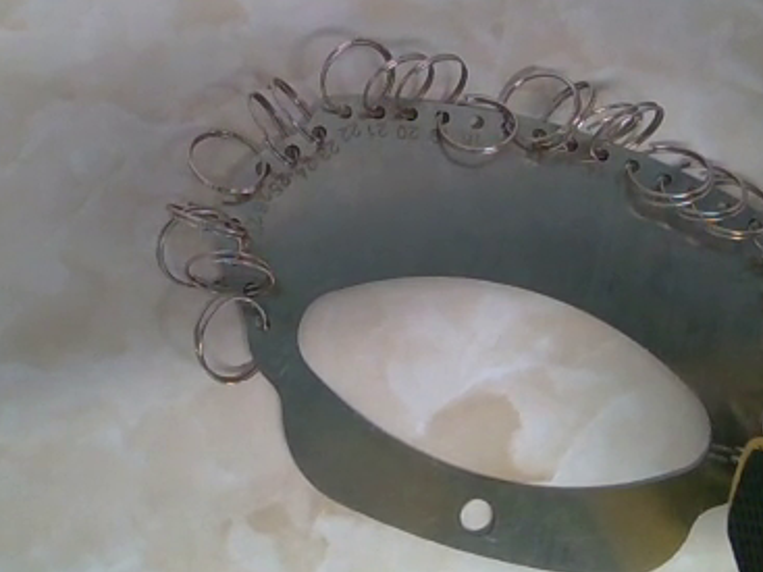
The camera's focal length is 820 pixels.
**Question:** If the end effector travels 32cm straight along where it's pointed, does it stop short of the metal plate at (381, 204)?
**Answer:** No

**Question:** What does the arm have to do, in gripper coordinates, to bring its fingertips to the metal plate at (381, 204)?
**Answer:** Right 1.6cm, down 3.8cm and forward 13.8cm

